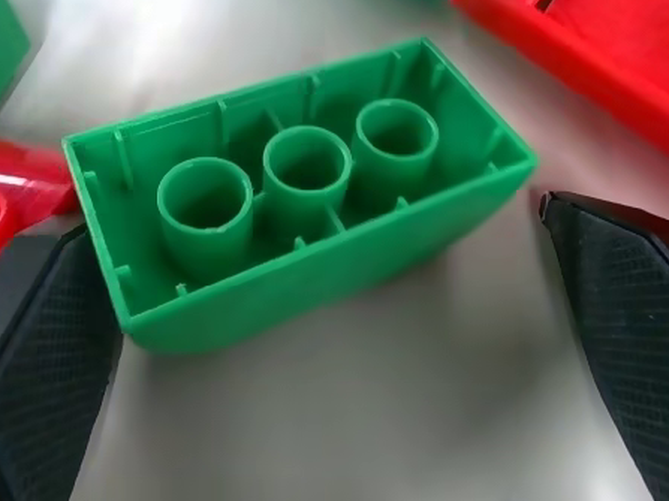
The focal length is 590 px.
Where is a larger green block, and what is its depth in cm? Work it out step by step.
Position in the image: (243, 210)
Edge pixels: (279, 79), (340, 298)
Span in the image = √((340 - 279)² + (298 - 79)²) = 227 px
Real span ≈ 3.3 cm
Depth = focal length · real span / span in the image = 590 · 3.3 / 227 = 8.6 cm
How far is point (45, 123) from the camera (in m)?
0.112
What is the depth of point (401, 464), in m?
0.083
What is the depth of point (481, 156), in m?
0.090
